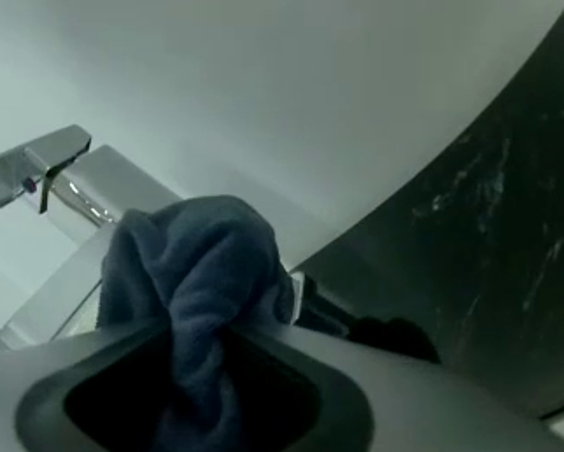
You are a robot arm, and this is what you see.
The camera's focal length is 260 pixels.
[INFO] the faucet located at (4, 186)–the spot at pixel (20, 275) distance: 20.2 inches.
[INFO] the spot at pixel (186, 86) distance from the spot at pixel (265, 70): 1.9 inches.
[INFO] measured depth of the bunched blue cloth located at (197, 281): 3.8 inches.
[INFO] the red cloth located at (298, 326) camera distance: Red cloth not visible.
